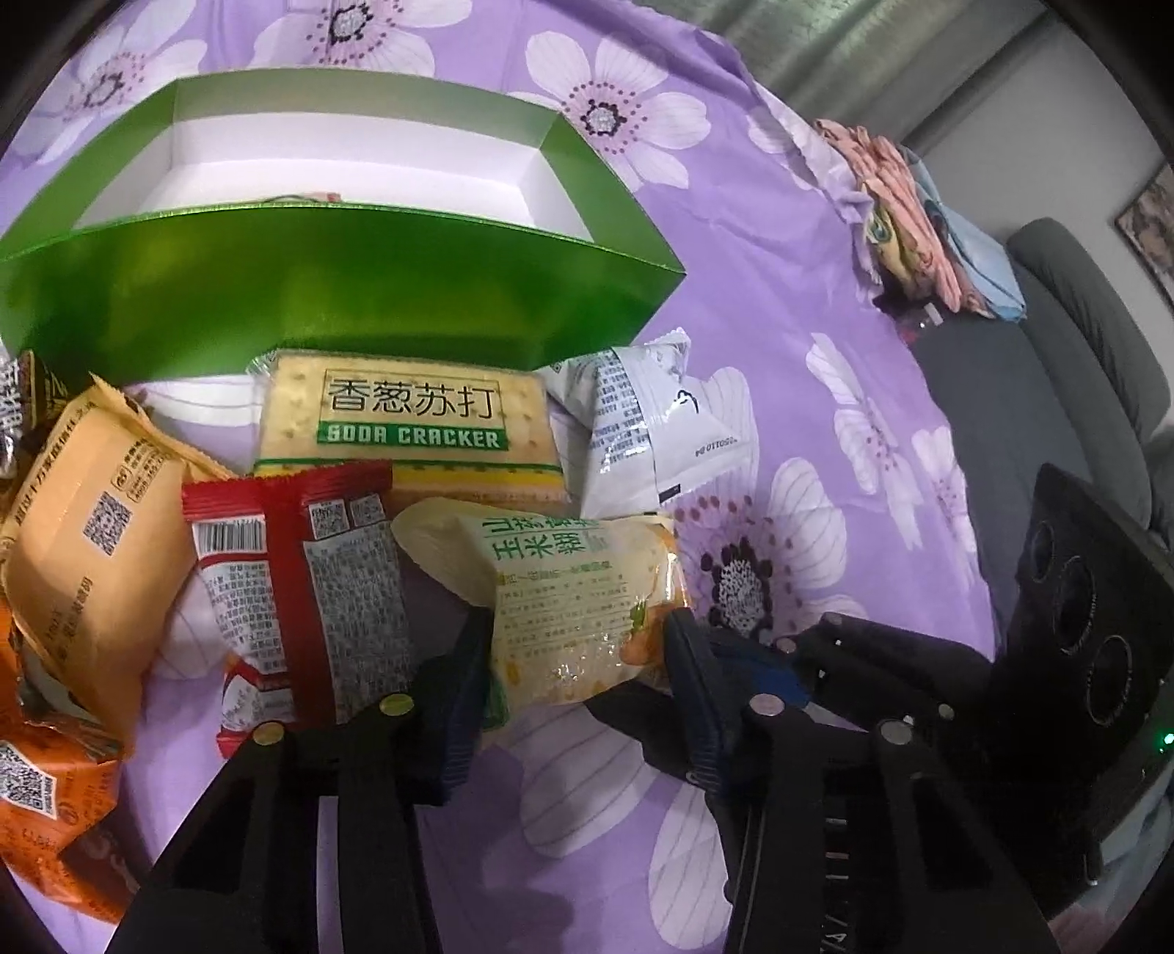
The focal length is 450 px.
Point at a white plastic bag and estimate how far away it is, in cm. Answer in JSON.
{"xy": [654, 448], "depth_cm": 15.2}
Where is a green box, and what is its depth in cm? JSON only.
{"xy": [226, 279], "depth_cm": 8.8}
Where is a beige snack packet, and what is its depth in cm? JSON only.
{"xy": [580, 597], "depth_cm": 10.9}
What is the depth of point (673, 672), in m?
0.100
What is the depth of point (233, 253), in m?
0.083
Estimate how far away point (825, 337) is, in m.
0.445
